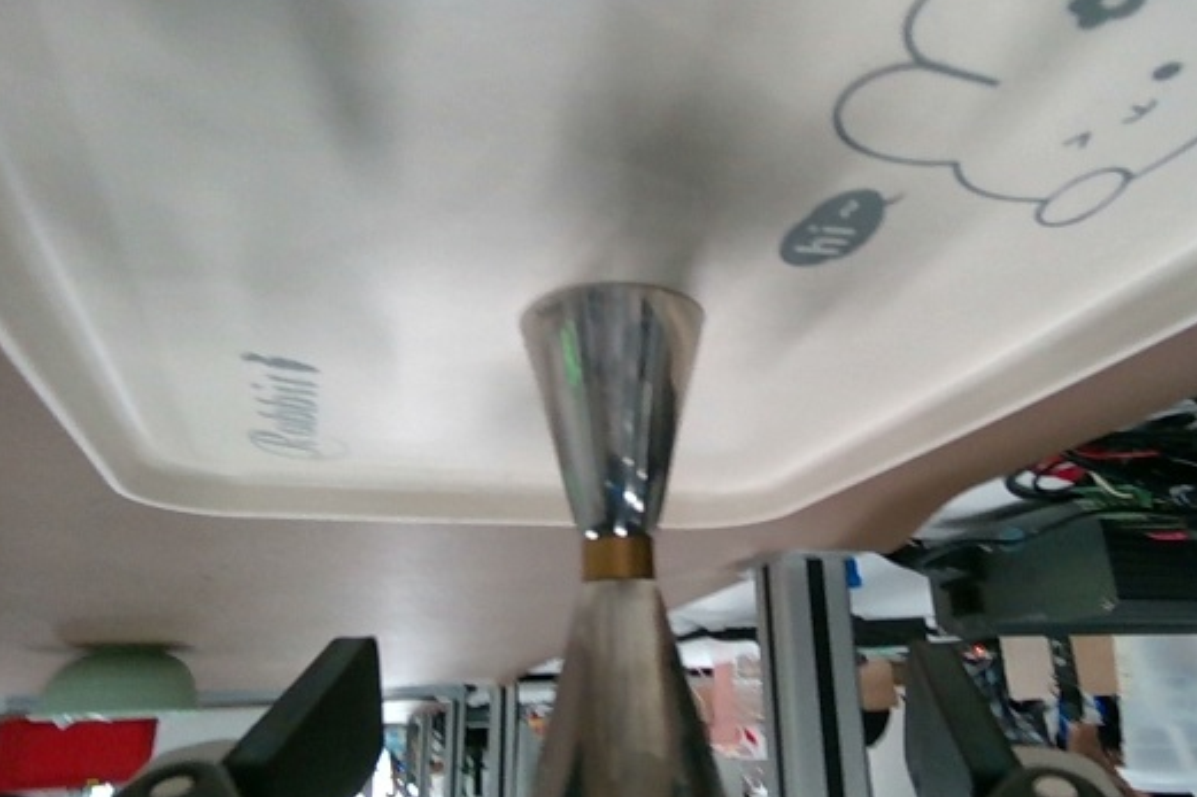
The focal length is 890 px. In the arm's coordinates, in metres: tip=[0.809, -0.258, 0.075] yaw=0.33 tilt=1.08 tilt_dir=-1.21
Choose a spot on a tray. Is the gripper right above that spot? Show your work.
Tray: at (414, 70)
Where the gripper would land: (636, 548)
Error right in the picture ≈ -0.022 m
Error up in the picture ≈ 0.081 m
Picture right, in the arm's axes = (cos(yaw), sin(yaw)) = (cos(0.33), sin(0.33)) = (0.946, 0.324)
Picture up, in the arm's axes = (-sin(yaw), cos(yaw)) = (-0.324, 0.946)
Move = error right · picture right + error up · picture up = -0.022 · (0.946, 0.324) + 0.081 · (-0.324, 0.946) = (-0.047, 0.069) m
Target = tip + move = (0.809, -0.258) + (-0.047, 0.069) = (0.762, -0.189) m
Length of the move = √((-0.047)² + 0.069²) = 0.083 m
Lined up (within 0.02 m)? 0.083 ≥ 0.02, so no
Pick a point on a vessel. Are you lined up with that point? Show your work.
Vessel: at (609, 370)
Where the gripper would land: (636, 548)
Error right in the picture ≈ -0.003 m
Error up in the picture ≈ 0.009 m
Picture right, in the arm's axes = (cos(yaw), sin(yaw)) = (cos(0.33), sin(0.33)) = (0.946, 0.324)
Picture up, in the arm's axes = (-sin(yaw), cos(yaw)) = (-0.324, 0.946)
Move = error right · picture right + error up · picture up = -0.003 · (0.946, 0.324) + 0.009 · (-0.324, 0.946) = (-0.006, 0.008) m
Target = tip + move = (0.809, -0.258) + (-0.006, 0.008) = (0.803, -0.250) m
Length of the move = √((-0.006)² + 0.008²) = 0.010 m
Lined up (within 0.02 m)? 0.010 < 0.02, so yes
